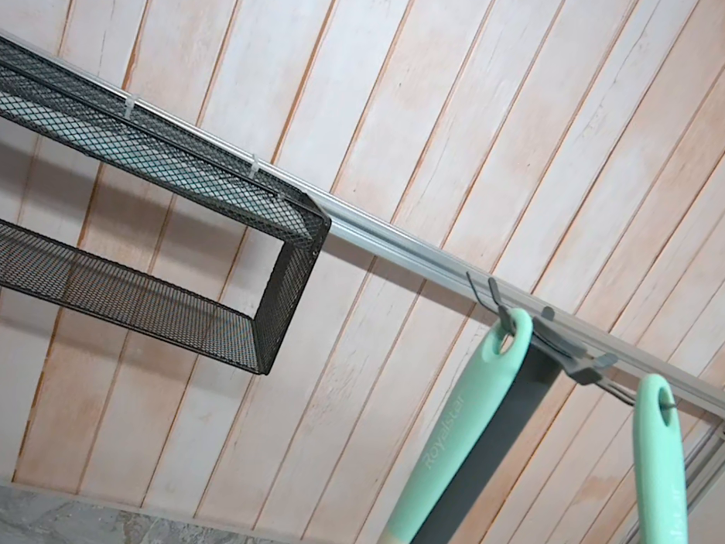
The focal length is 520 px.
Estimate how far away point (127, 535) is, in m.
0.541
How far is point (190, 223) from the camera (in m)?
0.503
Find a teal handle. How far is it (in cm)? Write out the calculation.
Pixel: (481, 386)
Edge pixels: (396, 537), (524, 311)
Size in the image = sqrt((524 - 396)^2 + (537 - 311)^2) = 260 px
Real size ≈ 10.7 cm
Depth = focal length * real size / size in the image = 520 * 10.7 / 260 = 21.4 cm
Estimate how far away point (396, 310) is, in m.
0.595
